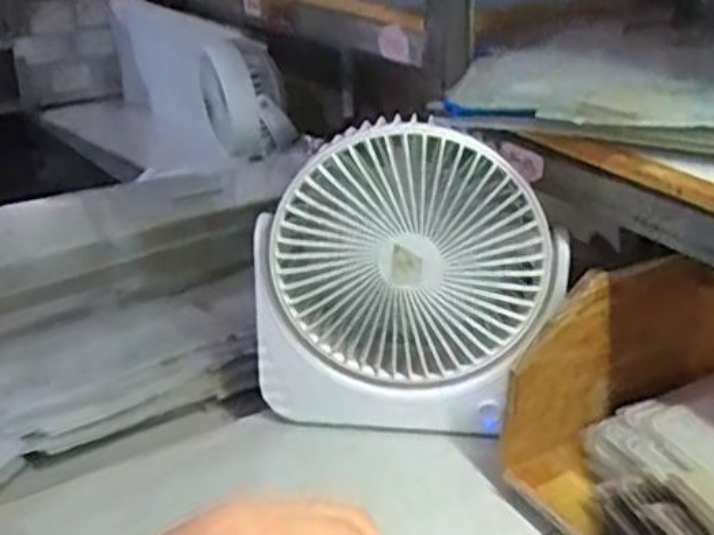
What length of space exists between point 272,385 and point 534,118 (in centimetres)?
24.3

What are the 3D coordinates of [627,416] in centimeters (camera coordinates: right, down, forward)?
(15.2, 8.4, 46.3)

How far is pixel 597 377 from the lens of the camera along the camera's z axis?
0.507 metres

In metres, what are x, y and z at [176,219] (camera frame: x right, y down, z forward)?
(-0.153, -0.041, 0.705)

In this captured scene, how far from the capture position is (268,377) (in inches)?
21.43

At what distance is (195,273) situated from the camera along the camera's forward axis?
71.9 cm

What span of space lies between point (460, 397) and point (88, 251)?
1.051ft

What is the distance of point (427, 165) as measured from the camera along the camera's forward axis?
475 millimetres

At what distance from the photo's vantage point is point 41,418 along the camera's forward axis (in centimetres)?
54.2

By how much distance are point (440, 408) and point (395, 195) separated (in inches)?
5.72

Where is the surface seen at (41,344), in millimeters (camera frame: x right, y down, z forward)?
(-234, 57, 617)

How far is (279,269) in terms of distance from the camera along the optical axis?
1.679 ft

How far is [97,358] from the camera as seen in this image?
23.82 inches

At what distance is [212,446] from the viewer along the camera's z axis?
53.8 centimetres

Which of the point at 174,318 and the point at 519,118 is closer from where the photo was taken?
the point at 519,118

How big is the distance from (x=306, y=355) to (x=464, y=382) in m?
0.104

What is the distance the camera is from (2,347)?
612 millimetres

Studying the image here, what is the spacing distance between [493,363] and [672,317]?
121 mm

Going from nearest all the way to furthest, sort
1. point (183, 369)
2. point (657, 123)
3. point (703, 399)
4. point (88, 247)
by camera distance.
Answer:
1. point (657, 123)
2. point (703, 399)
3. point (183, 369)
4. point (88, 247)

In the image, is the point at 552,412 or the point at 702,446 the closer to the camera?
the point at 702,446

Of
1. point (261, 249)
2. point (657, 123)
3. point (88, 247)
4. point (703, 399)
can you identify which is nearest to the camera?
point (657, 123)

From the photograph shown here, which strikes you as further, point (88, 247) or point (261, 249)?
point (88, 247)

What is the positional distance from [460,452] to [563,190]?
0.177 m
